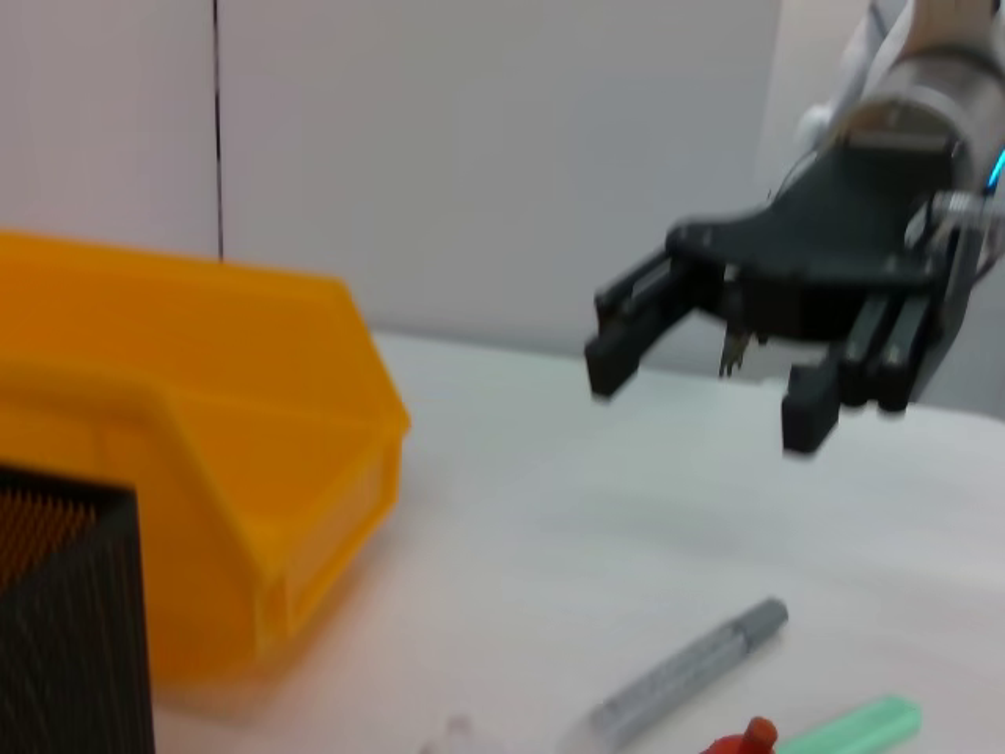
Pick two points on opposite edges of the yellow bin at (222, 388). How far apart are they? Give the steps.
Actual size ≈ 17.5 cm
Edges: (154, 676), (213, 264)
Size in pixels = √((213 - 154)² + (676 - 264)²) = 416 px
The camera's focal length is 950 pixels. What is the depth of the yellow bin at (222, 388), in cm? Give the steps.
Distance from the camera = focal length · actual size / size in pixels = 950 · 17.5 / 416 = 40.0 cm
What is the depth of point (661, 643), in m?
0.39
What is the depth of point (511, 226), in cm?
72.1
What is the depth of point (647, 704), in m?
0.34
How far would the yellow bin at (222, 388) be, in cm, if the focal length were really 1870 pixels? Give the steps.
Distance from the camera = focal length · actual size / size in pixels = 1870 · 17.5 / 416 = 78.7 cm
